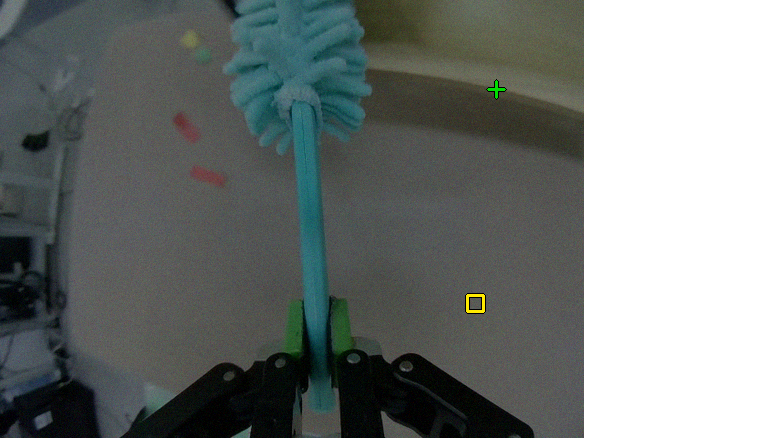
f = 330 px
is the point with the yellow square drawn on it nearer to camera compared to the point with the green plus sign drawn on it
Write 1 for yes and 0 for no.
0
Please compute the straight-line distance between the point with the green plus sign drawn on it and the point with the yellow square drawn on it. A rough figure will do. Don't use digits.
two hundred fifty-one millimetres
